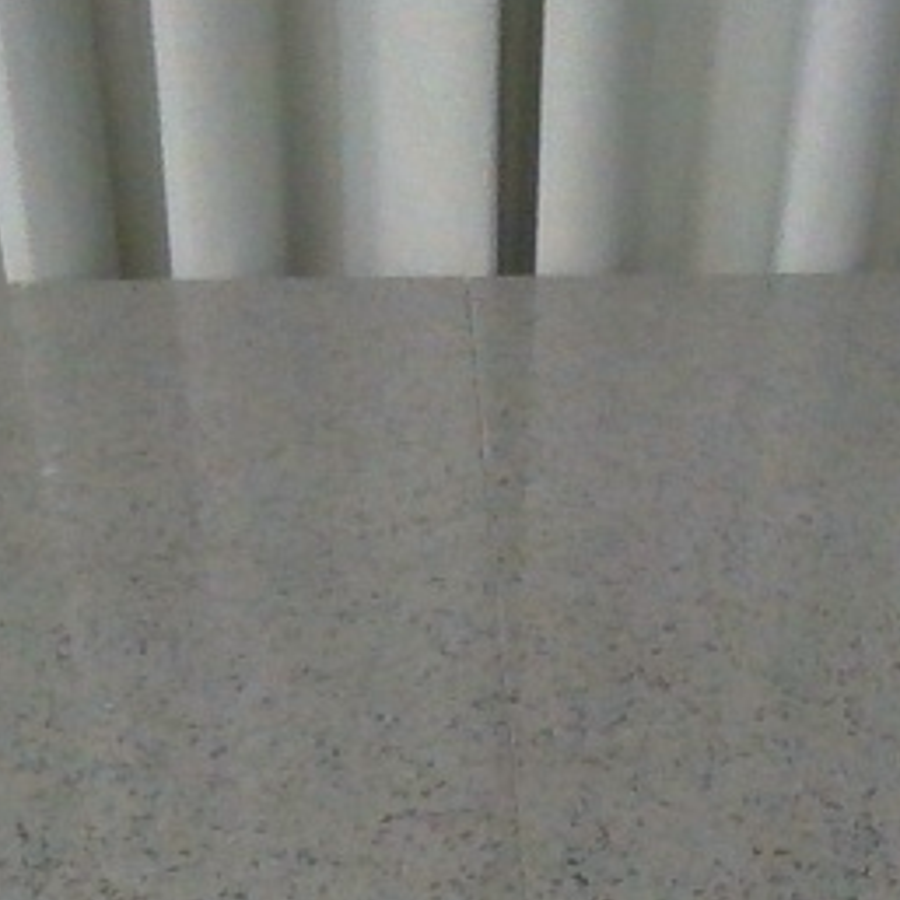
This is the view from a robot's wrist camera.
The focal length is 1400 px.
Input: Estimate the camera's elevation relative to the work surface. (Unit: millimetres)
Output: 234 millimeters
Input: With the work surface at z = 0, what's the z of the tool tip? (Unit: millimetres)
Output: 164 millimeters
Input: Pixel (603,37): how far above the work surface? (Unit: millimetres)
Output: 106 millimeters
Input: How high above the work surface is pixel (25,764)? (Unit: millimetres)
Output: 0 millimeters
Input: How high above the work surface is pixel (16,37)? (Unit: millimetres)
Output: 107 millimeters
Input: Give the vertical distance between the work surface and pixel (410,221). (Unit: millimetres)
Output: 16 millimeters
